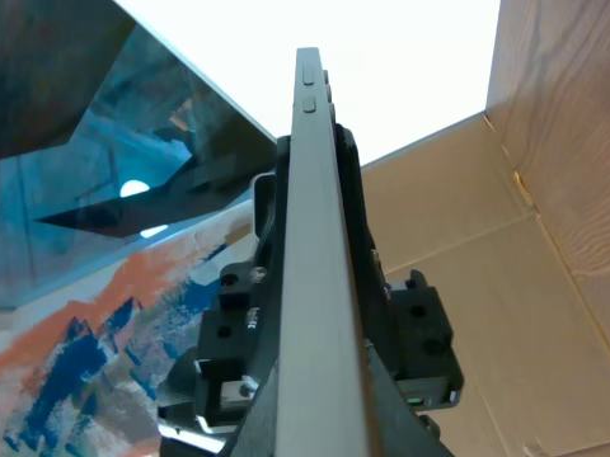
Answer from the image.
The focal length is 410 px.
### Determine whether the spot at pixel <256, 127> or the spot at pixel <146, 26> is closer to the camera.
the spot at pixel <146, 26>

### What's the depth of the spot at pixel <163, 52> in this frame, in centimetres?
49.5 centimeters

### Looking at this photo, what's the depth of the spot at pixel <567, 245>, in centimetres?
64.6 centimeters

